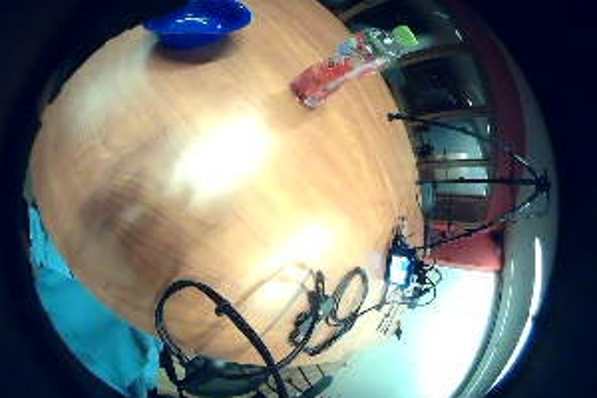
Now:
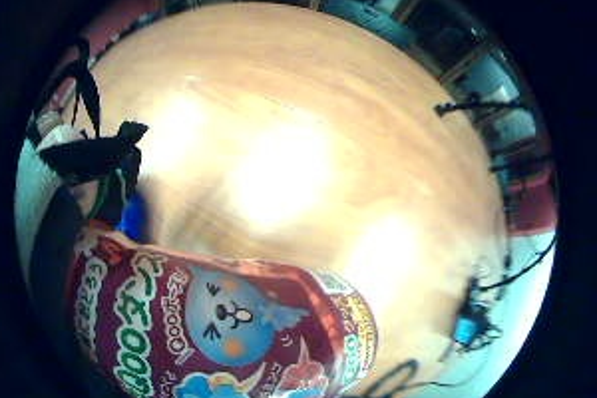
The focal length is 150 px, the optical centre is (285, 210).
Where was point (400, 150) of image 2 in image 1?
[365, 110]
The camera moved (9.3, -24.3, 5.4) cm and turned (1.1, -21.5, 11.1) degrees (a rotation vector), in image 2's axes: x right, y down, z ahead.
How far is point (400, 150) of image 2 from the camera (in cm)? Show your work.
In image 1: (365, 110)
Lens distortion: too large to triangulate
Estimated depth ≈ 21.3 cm
